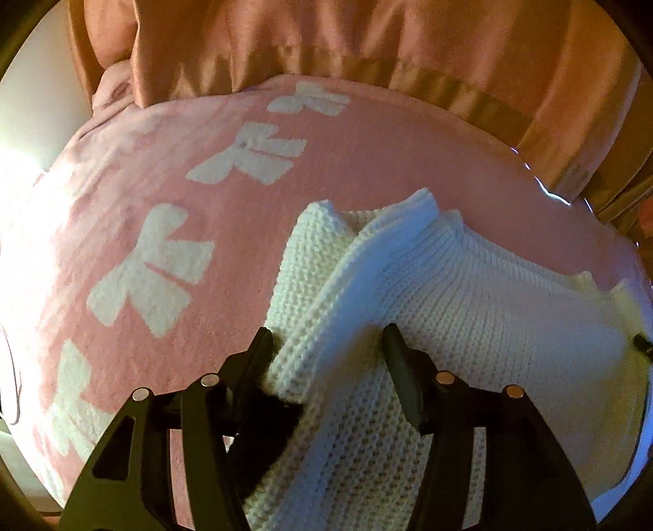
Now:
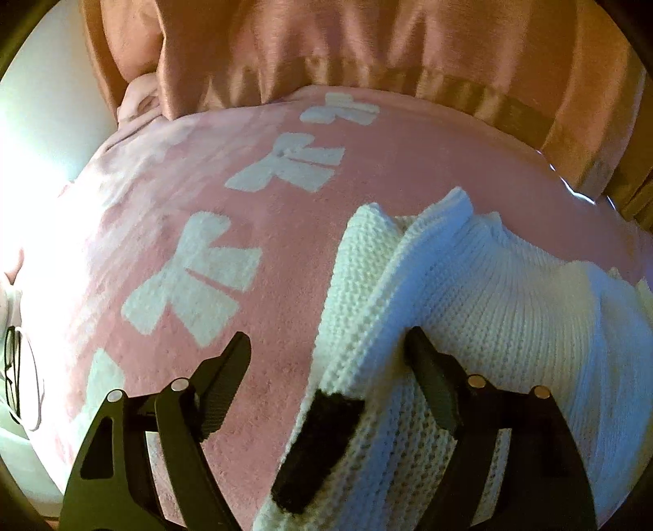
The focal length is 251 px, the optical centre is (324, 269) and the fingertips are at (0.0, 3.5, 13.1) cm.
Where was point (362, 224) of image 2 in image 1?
[310, 222]
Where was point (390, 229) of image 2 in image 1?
[338, 229]
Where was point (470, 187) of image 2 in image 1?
[433, 183]
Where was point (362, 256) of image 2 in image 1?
[308, 256]
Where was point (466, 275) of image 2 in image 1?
[424, 277]
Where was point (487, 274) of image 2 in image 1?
[448, 277]
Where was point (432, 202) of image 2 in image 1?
[393, 202]
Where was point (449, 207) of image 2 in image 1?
[411, 208]
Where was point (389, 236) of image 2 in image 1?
[337, 237]
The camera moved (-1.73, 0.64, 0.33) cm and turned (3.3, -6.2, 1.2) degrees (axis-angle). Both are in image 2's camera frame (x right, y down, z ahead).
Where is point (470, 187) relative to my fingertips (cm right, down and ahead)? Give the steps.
In image 1: (433, 183)
Lens distortion: too large to triangulate
Estimated depth ≈ 22.0 cm
Right of the camera ≈ 15.2 cm
Down from the camera ≈ -8.6 cm
Offset = (right, down, depth) − fingertips = (15.2, -8.6, 22.0) − (0.0, 3.5, 13.1) = (15.2, -12.1, 8.9) cm
Between the fingers? no
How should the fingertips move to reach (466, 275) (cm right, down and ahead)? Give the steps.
In image 1: (424, 277)
Lens distortion: too large to triangulate
Estimated depth ≈ 14.3 cm
Right of the camera ≈ 9.1 cm
Down from the camera ≈ 0.4 cm
Offset = (right, down, depth) − fingertips = (9.1, 0.4, 14.3) − (0.0, 3.5, 13.1) = (9.1, -3.1, 1.2) cm
Between the fingers? no
